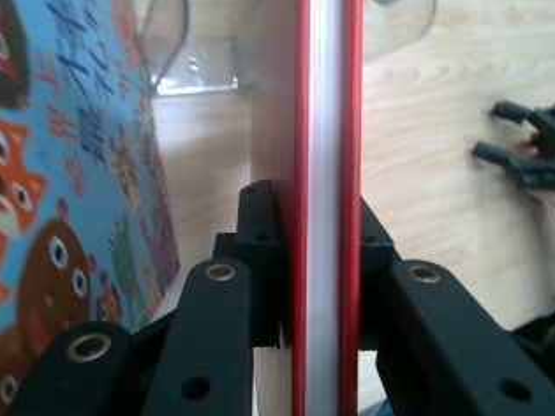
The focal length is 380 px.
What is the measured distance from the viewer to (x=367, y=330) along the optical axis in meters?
0.09

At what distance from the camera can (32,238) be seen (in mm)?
97

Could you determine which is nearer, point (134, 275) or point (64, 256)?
point (64, 256)

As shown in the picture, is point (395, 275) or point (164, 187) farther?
point (164, 187)

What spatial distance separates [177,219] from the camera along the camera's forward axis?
0.32m

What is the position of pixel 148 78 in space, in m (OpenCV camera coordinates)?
(-0.104, -0.105, 0.304)

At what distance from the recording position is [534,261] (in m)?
0.56

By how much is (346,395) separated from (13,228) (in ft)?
0.28

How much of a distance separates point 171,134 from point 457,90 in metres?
0.36

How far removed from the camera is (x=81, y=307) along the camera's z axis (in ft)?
0.39

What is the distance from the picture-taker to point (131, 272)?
0.18 meters

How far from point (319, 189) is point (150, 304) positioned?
160 mm

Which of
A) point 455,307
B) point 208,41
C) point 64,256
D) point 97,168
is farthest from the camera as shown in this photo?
point 208,41

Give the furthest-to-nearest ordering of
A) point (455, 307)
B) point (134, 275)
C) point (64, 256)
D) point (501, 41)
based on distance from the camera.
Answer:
1. point (501, 41)
2. point (134, 275)
3. point (64, 256)
4. point (455, 307)

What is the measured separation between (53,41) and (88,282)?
0.285ft

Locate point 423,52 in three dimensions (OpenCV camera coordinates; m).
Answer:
(0.169, -0.181, 0.450)

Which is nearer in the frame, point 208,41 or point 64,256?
point 64,256

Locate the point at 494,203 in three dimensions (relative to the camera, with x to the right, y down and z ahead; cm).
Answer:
(28.2, -0.6, 51.1)

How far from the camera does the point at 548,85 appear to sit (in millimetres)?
569

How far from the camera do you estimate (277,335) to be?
0.289ft

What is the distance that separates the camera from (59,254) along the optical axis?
4.33 inches

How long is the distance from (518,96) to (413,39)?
0.36m

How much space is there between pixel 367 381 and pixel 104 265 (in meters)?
0.35
